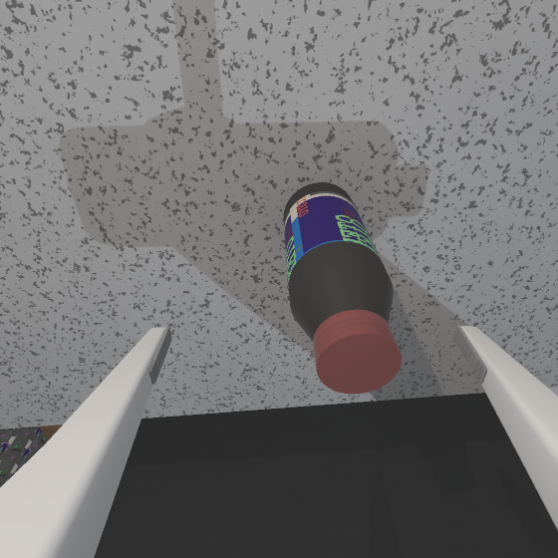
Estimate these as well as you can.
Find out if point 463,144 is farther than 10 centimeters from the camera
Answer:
yes
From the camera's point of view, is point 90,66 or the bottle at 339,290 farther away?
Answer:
Point 90,66 is further.
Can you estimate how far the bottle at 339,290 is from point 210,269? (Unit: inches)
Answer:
Looks like 5.3 inches.
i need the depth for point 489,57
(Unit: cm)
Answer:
19.2 centimeters.
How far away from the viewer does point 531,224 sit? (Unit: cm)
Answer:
I'd estimate 24.5 centimeters.
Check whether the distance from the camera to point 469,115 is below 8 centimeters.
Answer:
no
